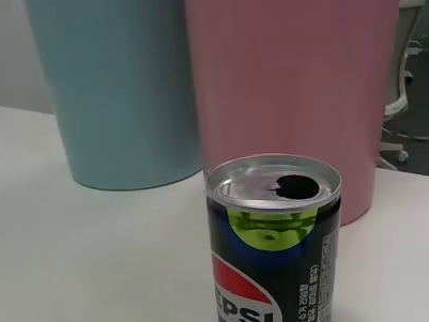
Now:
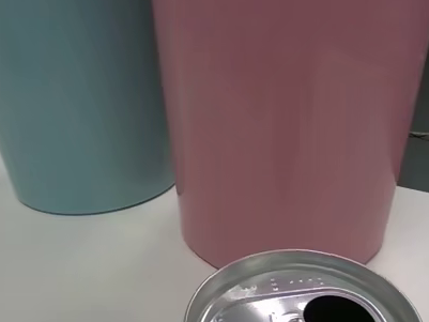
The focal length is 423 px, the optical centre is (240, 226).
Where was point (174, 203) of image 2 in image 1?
[200, 182]
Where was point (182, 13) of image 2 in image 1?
[209, 26]
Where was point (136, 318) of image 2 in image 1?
[170, 253]
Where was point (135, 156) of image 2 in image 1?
[170, 143]
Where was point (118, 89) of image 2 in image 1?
[158, 88]
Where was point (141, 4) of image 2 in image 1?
[178, 24]
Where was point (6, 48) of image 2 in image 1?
[78, 56]
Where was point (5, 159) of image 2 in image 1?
[68, 146]
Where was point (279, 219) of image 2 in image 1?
hidden
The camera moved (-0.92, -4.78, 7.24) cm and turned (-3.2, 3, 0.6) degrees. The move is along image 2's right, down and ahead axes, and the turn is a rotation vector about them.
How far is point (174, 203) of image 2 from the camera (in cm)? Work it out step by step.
Match in image 1: (200, 182)
Lens distortion: small
Without the rotation = (200, 182) rotated by (3.2, -3, -0.6) degrees = (177, 158)
Shift in y = 158 - 203 = -45 px
Pixels from centre = 158 - 226 = -68 px
Depth = (focal length × move down - pixels from centre × move ahead) / shift = (423 × (-4.78) - (-68) × 7.24) / (-45) = (-2021.94 - (-492.32)) / (-45) = -1529.62 / (-45) = 34.0 cm
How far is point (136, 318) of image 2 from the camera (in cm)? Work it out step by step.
Match in image 1: (170, 253)
Lens distortion: small
Without the rotation = (170, 253) rotated by (3.2, -3, -0.6) degrees = (147, 230)
Shift in y = 230 - 318 = -88 px
Pixels from centre = 230 - 226 = 4 px
Depth = (focal length × move down - pixels from centre × move ahead) / shift = (423 × (-4.78) - 4 × 7.24) / (-88) = (-2021.94 - 28.96) / (-88) = -2050.9 / (-88) = 23.3 cm
